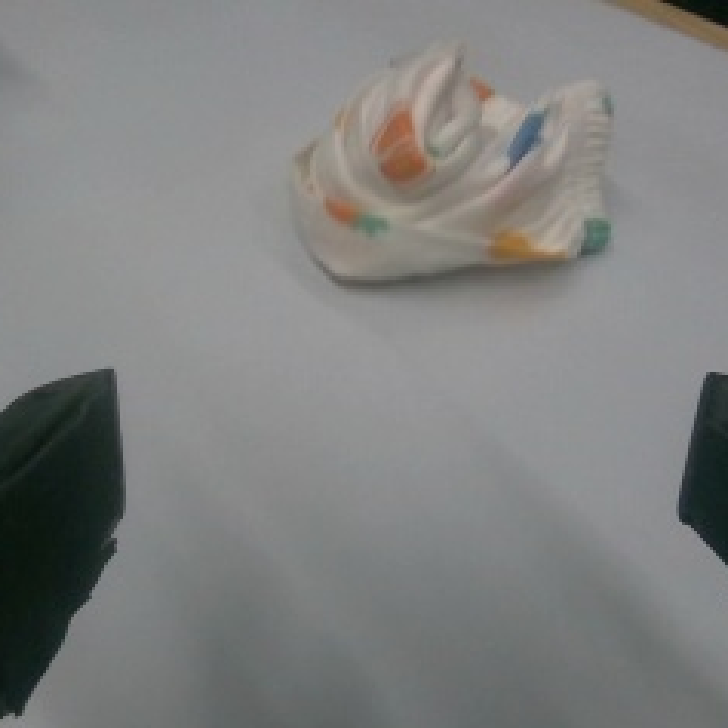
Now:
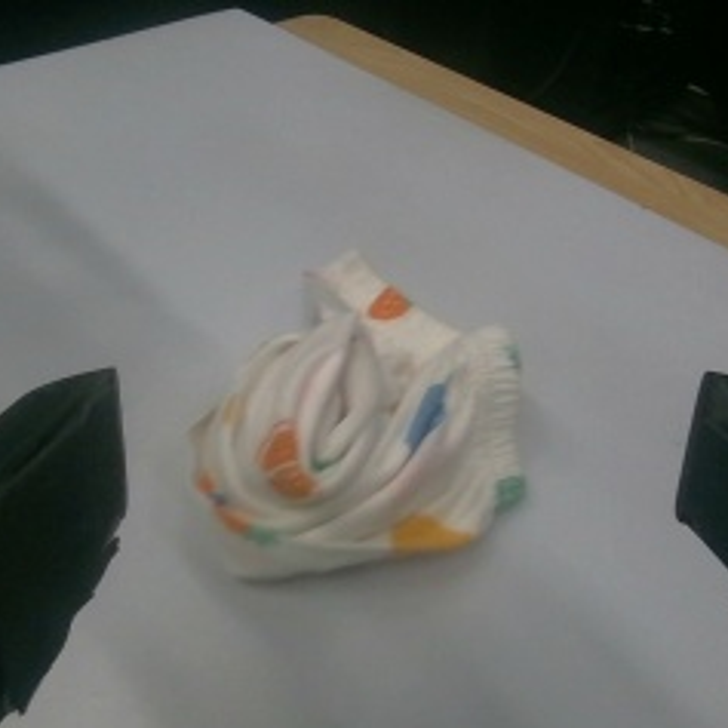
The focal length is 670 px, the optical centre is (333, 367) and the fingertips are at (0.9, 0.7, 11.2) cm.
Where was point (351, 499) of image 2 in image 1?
[456, 195]
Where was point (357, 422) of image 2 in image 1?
[465, 124]
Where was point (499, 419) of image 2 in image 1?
[588, 164]
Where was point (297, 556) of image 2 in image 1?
[404, 243]
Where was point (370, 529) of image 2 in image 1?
[470, 231]
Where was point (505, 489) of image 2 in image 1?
[591, 229]
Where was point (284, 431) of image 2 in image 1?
[401, 112]
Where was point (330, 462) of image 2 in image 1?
[440, 150]
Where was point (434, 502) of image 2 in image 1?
[527, 225]
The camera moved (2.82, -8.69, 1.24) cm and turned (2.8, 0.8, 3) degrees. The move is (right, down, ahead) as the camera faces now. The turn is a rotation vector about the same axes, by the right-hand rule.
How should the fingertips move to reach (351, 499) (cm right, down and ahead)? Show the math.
Same point in image 1: (456, 195)
Lens distortion: small
Corrected for the turn = (456, 195) rotated by (-2.8, -0.8, -3) degrees = (437, 224)
Disparity in y = 224 − 499 = -275 px
Pixels from centre = 224 − 367 = -143 px
Depth = (focal length × move down − pixels from centre × move ahead) / disparity = (670 × (-8.69) − (-143) × 1.24) / (-275) = (-5822.3 − (-177.32)) / (-275) = -5644.98 / (-275) = 20.5 cm
Right of the camera = (x − centre x) × depth / focal length = (351 − 333) × 20.5 / 670 = 0.6 cm
Down from the camera = (y − centre y) × depth / focal length = (499 − 367) × 20.5 / 670 = 4.0 cm
From the fingertips = (right, down, depth) − fingertips = (0.6, 4.0, 20.5) − (0.9, 0.7, 11.2) = (-0.3, 3.3, 9.3) cm
If I closed now, would that point be between the fingertips? no
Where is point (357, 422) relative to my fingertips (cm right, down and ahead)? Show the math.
Same point in image 1: (465, 124)
Lens distortion: small
Corrected for the turn = (465, 124) rotated by (-2.8, -0.8, -3) degrees = (441, 155)
Disparity in y = 155 − 422 = -267 px
Pixels from centre = 155 − 367 = -212 px
Depth = (focal length × move down − pixels from centre × move ahead) / disparity = (670 × (-8.69) − (-212) × 1.24) / (-267) = (-5822.3 − (-262.88)) / (-267) = -5559.42 / (-267) = 20.8 cm
Right of the camera = (x − centre x) × depth / focal length = (357 − 333) × 20.8 / 670 = 0.7 cm
Down from the camera = (y − centre y) × depth / focal length = (422 − 367) × 20.8 / 670 = 1.7 cm
From the fingertips = (right, down, depth) − fingertips = (0.7, 1.7, 20.8) − (0.9, 0.7, 11.2) = (-0.2, 1.0, 9.6) cm
If I closed now, would that point be between the fingertips? no
